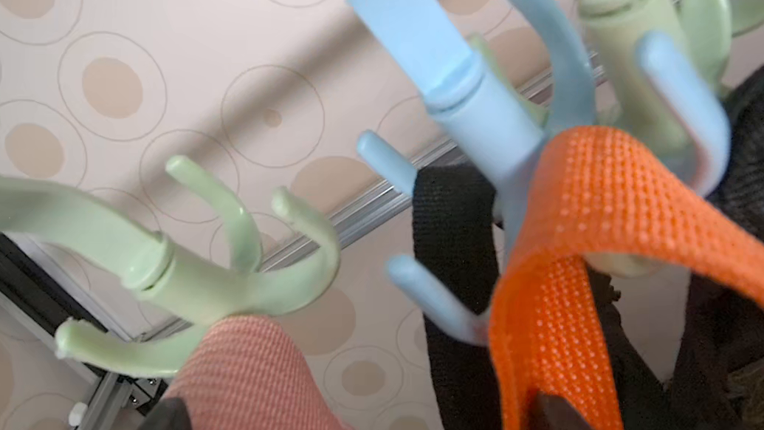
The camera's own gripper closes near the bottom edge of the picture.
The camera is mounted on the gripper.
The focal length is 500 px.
Query: Along the gripper's axis, how far is the blue hook @ (x=486, y=99) ahead of the jaws?
Result: Roughly 21mm.
Query: If the gripper were to line up with the blue hook @ (x=486, y=99), would it shift left or right?
Result: For the blue hook @ (x=486, y=99), it's right.
Query: In the end effector frame, what up/down move lines me up with the blue hook @ (x=486, y=99)?
Result: Roughly 54mm up.
